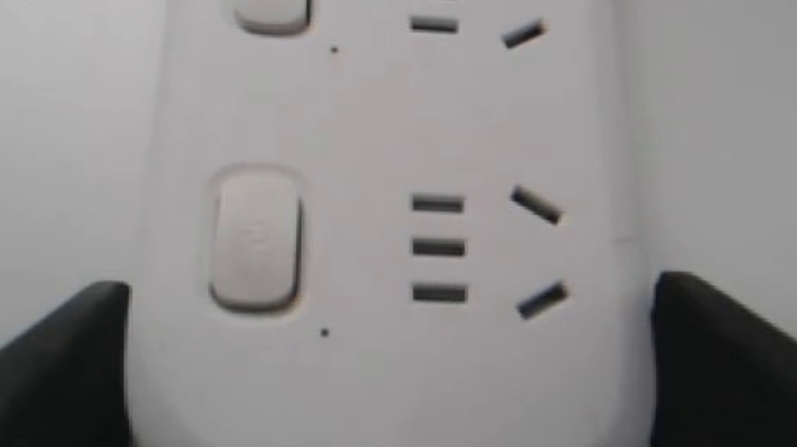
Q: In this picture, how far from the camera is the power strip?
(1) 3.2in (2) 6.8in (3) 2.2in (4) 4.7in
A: (4) 4.7in
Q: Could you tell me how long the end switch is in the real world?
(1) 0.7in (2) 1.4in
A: (1) 0.7in
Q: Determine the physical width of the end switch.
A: 0.4in
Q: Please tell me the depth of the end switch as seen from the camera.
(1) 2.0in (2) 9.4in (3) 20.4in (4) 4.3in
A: (4) 4.3in
